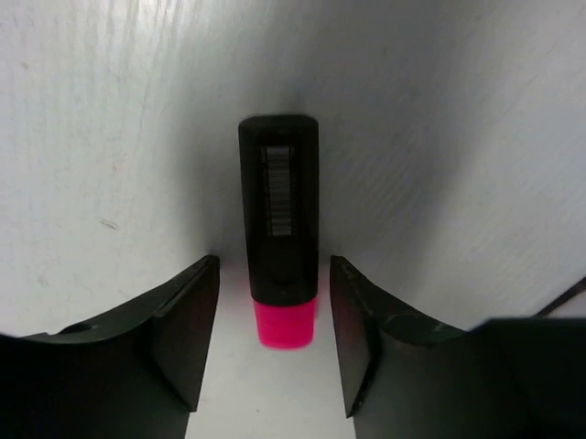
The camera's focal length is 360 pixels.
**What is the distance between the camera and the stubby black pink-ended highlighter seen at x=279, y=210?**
The stubby black pink-ended highlighter seen at x=279, y=210 sits about 12.0 cm away.

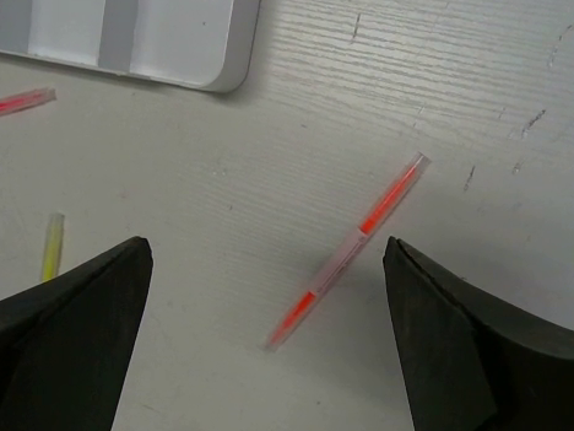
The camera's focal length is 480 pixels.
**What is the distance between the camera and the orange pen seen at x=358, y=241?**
The orange pen seen at x=358, y=241 sits about 28.1 cm away.

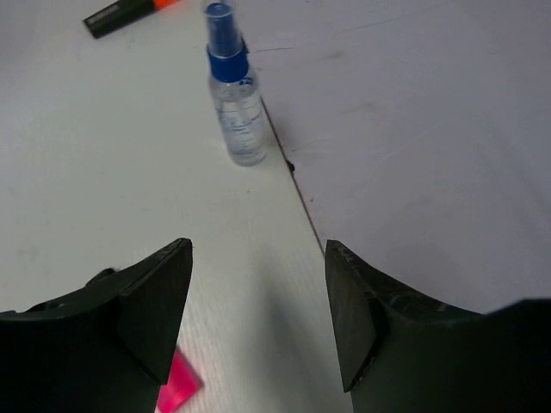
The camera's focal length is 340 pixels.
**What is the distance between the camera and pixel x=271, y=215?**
Pixel x=271, y=215 sits about 25.9 cm away.

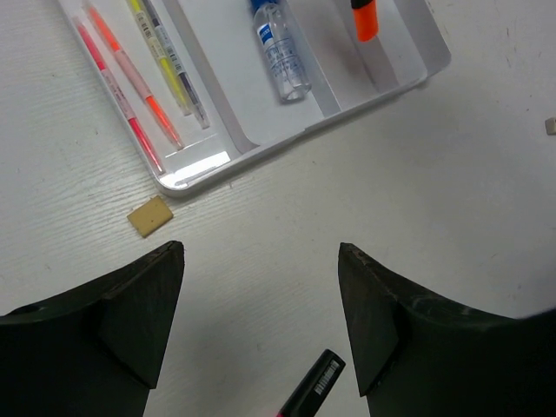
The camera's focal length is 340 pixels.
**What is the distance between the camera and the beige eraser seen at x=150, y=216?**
The beige eraser seen at x=150, y=216 sits about 28.9 cm away.

